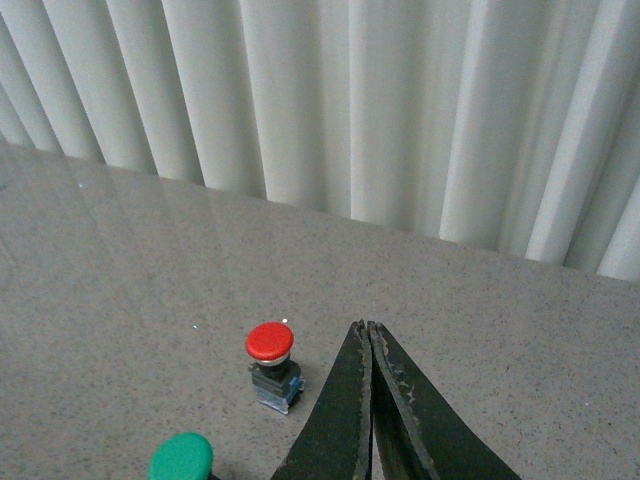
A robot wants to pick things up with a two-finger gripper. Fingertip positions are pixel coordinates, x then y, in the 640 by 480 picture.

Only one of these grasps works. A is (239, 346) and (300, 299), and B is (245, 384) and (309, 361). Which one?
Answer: B

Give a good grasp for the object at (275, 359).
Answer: [[237, 370], [308, 354]]

